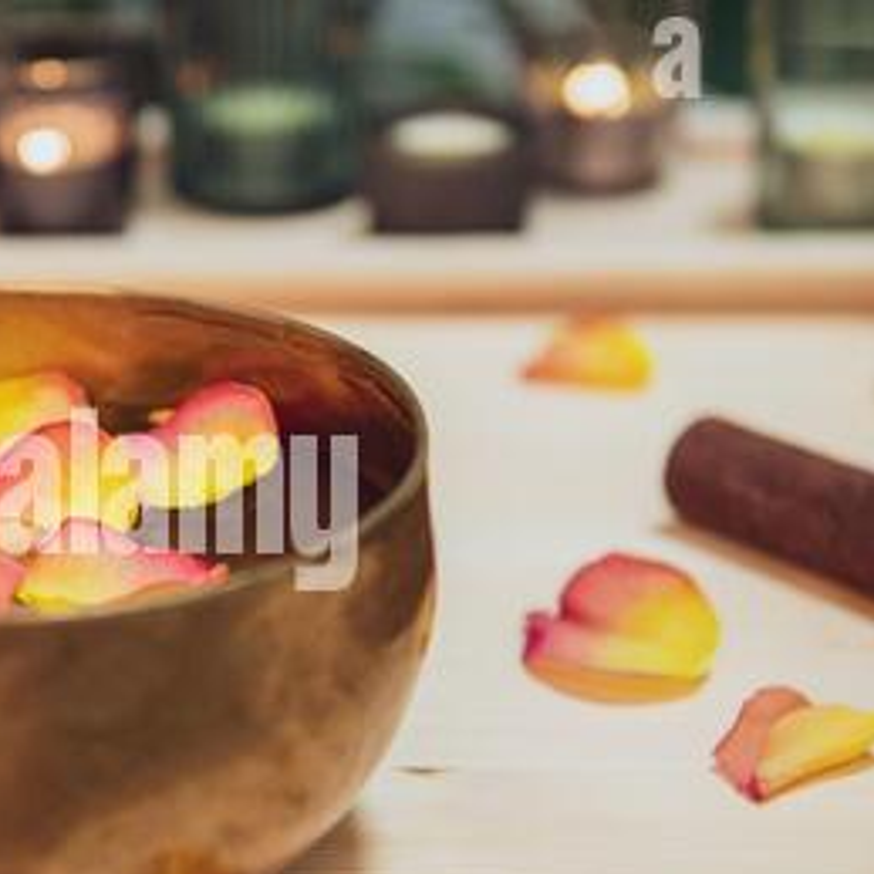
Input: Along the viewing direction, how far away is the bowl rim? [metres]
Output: 0.602
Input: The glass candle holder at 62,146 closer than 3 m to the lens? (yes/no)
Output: Yes.
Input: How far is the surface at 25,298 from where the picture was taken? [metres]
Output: 0.765
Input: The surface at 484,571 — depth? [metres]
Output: 0.858
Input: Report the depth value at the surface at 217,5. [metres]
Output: 1.294
